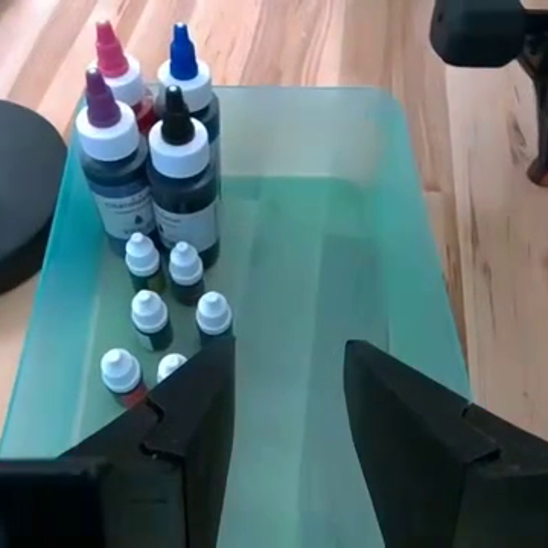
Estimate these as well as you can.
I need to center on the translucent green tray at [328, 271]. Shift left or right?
right
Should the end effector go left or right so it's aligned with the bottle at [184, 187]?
left
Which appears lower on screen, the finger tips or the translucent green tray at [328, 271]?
the finger tips
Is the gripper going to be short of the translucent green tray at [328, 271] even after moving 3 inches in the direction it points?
yes
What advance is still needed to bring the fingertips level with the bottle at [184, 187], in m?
about 0.143 meters
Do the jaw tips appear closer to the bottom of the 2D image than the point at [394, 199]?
yes
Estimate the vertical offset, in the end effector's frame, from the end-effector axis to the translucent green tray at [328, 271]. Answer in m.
down 0.045 meters
